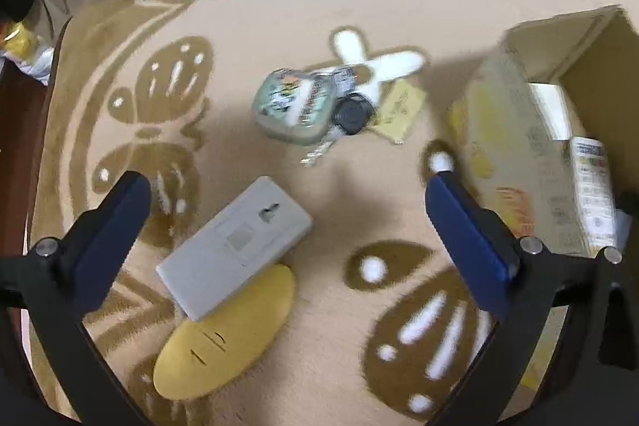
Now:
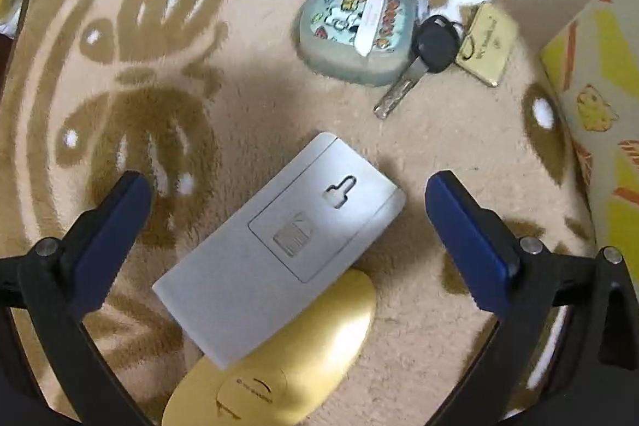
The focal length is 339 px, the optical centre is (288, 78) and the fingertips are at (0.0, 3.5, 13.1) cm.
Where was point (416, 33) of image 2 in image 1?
[335, 107]
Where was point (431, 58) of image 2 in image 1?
[347, 125]
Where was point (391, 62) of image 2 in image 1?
[311, 131]
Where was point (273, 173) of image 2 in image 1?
[231, 200]
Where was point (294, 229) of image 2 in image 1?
[240, 234]
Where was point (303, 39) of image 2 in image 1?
[255, 114]
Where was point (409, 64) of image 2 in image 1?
[328, 130]
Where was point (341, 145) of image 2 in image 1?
[272, 184]
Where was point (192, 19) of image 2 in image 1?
[187, 94]
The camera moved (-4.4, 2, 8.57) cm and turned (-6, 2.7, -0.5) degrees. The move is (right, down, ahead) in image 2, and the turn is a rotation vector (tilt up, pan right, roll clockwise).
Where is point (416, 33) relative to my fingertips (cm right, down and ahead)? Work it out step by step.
Match in image 1: (335, 107)
Lens distortion: too large to triangulate
Depth by eye ≈ 16.8 cm
Right of the camera ≈ 6.7 cm
Down from the camera ≈ -2.4 cm
Offset = (right, down, depth) − fingertips = (6.7, -2.4, 16.8) − (0.0, 3.5, 13.1) = (6.7, -5.9, 3.7) cm
Between the fingers? no
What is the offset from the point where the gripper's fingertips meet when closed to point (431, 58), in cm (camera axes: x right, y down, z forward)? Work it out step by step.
Match in image 1: (347, 125)
Lens distortion: too large to triangulate
Depth by eye ≈ 16.6 cm
Right of the camera ≈ 7.5 cm
Down from the camera ≈ -1.1 cm
Offset = (right, down, depth) − fingertips = (7.5, -1.1, 16.6) − (0.0, 3.5, 13.1) = (7.5, -4.6, 3.5) cm
Between the fingers? no
